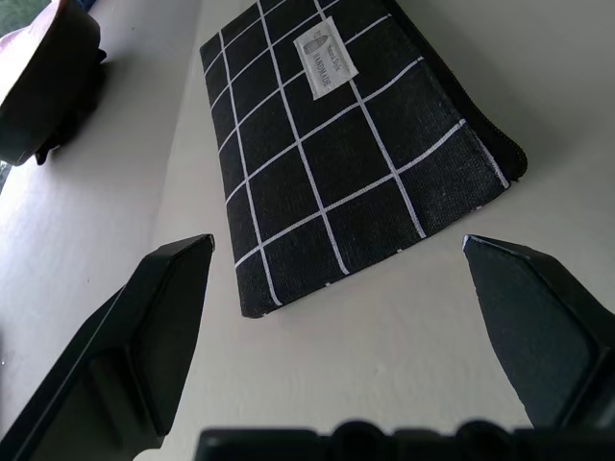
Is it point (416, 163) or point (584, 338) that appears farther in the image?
point (416, 163)

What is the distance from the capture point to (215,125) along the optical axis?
237 millimetres

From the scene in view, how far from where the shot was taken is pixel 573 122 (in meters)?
0.134

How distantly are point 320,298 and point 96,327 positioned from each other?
0.115m

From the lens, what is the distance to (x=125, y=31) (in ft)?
1.439

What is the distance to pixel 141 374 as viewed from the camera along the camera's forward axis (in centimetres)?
6.4

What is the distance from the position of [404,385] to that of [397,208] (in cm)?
6.6

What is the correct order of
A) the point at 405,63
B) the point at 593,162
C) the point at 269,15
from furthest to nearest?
1. the point at 269,15
2. the point at 405,63
3. the point at 593,162

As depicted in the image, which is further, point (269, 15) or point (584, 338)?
point (269, 15)

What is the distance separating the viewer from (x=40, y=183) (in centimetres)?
41.9

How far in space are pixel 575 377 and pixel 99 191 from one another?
0.352 metres

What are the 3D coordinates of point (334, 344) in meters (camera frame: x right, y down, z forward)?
(0.012, 0.048, 0.160)

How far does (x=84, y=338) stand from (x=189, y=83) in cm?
28.0

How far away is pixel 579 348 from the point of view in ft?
0.202

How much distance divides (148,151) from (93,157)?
3.86 inches

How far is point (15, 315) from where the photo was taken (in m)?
0.335

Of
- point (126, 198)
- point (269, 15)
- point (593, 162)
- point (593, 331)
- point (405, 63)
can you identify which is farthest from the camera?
point (126, 198)

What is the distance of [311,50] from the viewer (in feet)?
0.676

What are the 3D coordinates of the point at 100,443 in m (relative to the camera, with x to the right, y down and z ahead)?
(-0.033, 0.035, 0.061)

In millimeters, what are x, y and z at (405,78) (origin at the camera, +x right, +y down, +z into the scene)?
(43, -66, 163)

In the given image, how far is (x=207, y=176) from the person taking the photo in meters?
0.246

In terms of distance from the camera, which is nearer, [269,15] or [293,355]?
[293,355]

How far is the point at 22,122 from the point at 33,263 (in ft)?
0.457
